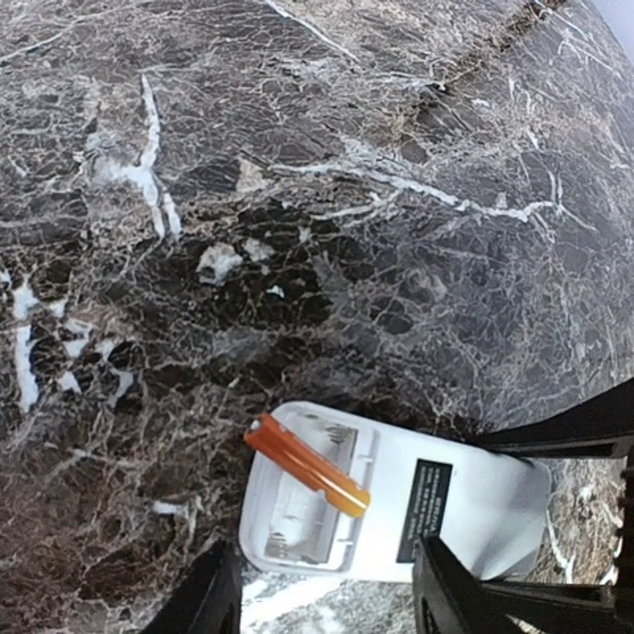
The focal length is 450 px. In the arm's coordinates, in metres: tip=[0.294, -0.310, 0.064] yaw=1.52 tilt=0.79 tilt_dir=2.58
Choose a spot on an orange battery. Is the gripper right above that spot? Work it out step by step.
Orange battery: at (266, 435)
Going straight down, the gripper lands at: (270, 527)
Gap right in the image ≈ -0.004 m
Gap up in the image ≈ 0.029 m
Image right, in the arm's axes = (cos(yaw), sin(yaw)) = (cos(1.52), sin(1.52)) = (0.051, 0.999)
Image up, in the arm's axes = (-sin(yaw), cos(yaw)) = (-0.999, 0.051)
Move = gap right × image right + gap up × image up = -0.004 × (0.051, 0.999) + 0.029 × (-0.999, 0.051) = (-0.029, -0.003) m
New position = tip + move = (0.294, -0.310) + (-0.029, -0.003) = (0.265, -0.313) m
Distance to move = √((-0.029)² + (-0.003)²) = 0.029 m
Lined up (within 0.02 m)? 0.029 ≥ 0.02, so no
